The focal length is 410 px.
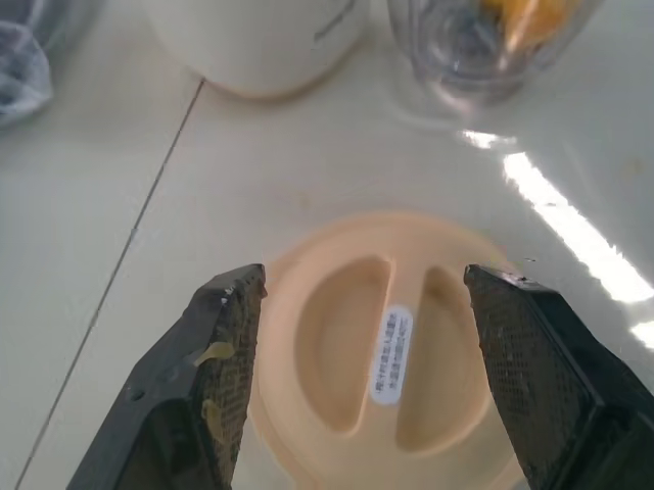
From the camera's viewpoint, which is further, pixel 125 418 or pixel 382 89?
pixel 382 89

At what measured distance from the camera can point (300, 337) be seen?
0.173 metres

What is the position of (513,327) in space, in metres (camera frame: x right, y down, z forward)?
(0.036, 0.016, 0.079)

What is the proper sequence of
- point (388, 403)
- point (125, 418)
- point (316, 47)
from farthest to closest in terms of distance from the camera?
point (316, 47), point (388, 403), point (125, 418)

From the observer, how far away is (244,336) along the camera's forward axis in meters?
0.084

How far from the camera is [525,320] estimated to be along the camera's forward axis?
0.242 feet

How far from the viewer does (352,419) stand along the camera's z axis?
0.518 ft

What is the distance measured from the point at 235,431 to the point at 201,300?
0.082 feet

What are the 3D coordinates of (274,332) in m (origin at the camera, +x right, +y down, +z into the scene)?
(-0.024, 0.037, 0.172)

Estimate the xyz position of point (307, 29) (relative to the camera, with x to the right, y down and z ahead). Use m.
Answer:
(-0.012, -0.116, 0.212)

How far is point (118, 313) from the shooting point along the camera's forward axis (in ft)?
0.717

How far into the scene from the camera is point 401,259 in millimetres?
179

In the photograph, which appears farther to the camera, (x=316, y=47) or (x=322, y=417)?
(x=316, y=47)

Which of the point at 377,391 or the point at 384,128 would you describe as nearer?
the point at 377,391

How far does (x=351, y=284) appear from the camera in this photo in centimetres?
18.3

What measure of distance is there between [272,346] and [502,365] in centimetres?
10.6

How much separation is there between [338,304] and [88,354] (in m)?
0.140

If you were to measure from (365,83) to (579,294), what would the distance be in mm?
175

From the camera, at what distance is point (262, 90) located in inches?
9.16

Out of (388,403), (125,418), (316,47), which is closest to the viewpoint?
(125,418)

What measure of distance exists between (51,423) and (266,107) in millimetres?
214

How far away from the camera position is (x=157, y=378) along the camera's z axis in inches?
2.46

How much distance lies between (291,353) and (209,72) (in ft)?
0.533
